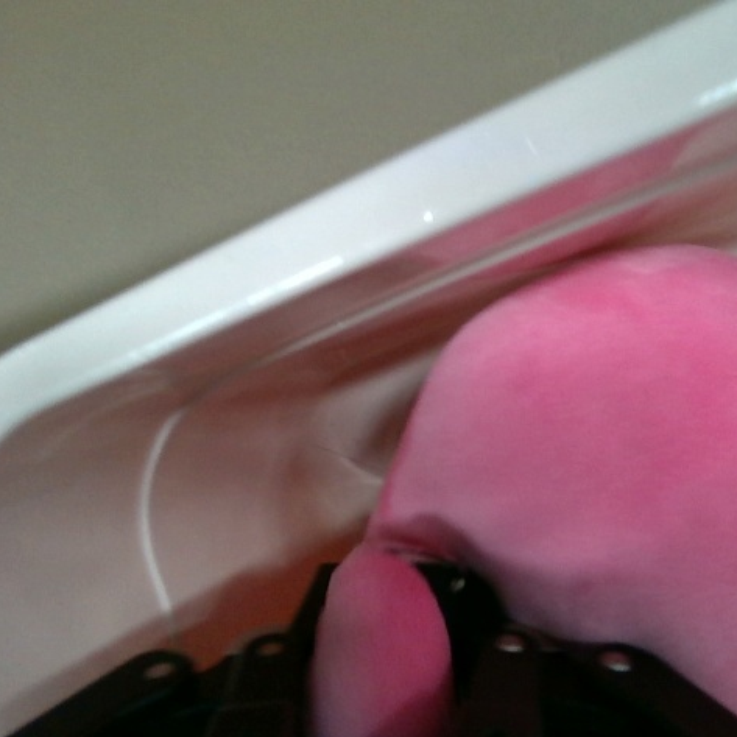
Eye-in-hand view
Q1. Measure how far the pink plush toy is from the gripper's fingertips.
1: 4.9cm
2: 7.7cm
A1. 2

